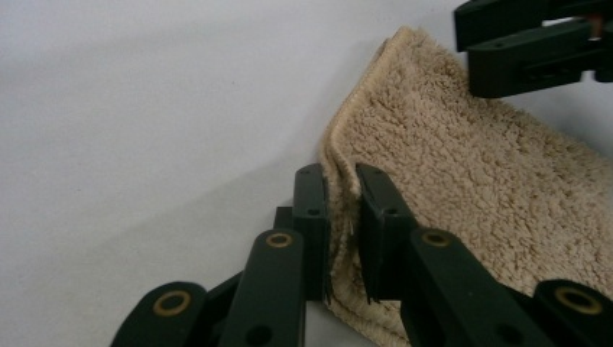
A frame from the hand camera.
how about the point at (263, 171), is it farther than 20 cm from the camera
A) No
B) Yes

A)

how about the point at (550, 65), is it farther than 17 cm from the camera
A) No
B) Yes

A)

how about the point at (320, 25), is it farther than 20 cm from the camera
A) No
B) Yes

A)

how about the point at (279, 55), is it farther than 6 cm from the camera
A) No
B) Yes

B)

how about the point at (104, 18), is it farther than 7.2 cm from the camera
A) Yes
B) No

A)

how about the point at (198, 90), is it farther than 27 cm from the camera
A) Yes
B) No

B)

